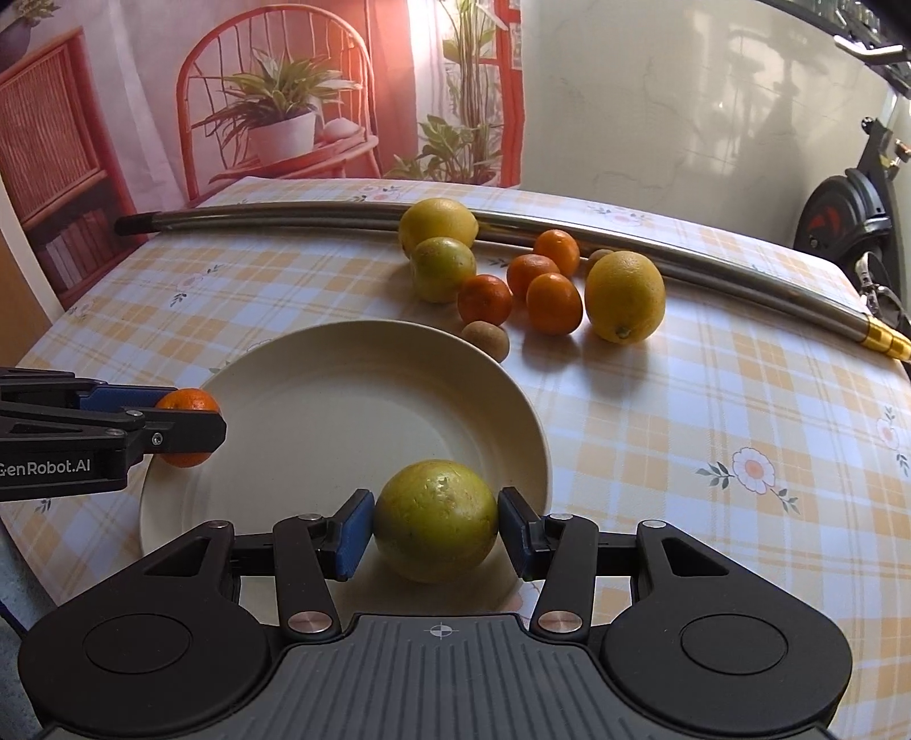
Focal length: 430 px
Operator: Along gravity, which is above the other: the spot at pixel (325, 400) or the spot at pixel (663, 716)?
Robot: The spot at pixel (663, 716)
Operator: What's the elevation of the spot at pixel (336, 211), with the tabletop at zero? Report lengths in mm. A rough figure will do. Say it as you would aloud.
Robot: Twenty-two millimetres
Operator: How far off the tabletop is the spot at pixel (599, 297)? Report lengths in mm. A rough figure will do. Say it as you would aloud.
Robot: Thirty-four millimetres
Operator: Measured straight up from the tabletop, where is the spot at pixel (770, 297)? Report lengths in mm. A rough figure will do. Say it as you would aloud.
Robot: Seventeen millimetres
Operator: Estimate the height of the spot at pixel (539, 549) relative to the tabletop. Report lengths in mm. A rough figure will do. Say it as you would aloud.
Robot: Eighty-three millimetres
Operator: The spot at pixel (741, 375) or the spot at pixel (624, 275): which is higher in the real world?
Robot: The spot at pixel (624, 275)
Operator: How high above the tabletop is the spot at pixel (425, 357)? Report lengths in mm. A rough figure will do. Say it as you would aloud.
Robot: Seventeen millimetres
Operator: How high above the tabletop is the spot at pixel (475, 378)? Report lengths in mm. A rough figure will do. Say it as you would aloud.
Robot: Nineteen millimetres
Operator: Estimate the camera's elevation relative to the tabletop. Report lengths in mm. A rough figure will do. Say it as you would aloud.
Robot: One hundred seventy-eight millimetres
